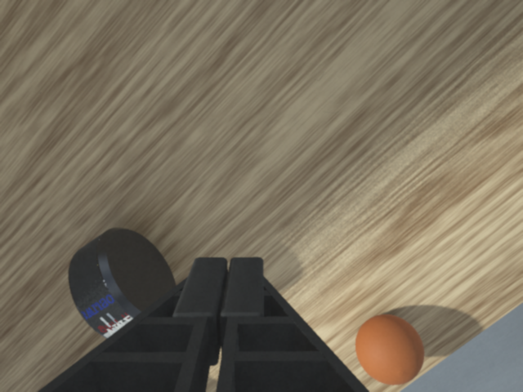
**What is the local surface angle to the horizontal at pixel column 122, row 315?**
9°

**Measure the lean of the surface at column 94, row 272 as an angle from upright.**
51°

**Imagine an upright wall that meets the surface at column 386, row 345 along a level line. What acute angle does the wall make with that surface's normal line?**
49°

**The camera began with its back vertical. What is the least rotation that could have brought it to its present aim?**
73°

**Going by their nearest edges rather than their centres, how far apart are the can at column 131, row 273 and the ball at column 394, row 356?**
0.159 m

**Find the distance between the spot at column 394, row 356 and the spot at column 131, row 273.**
0.215 m

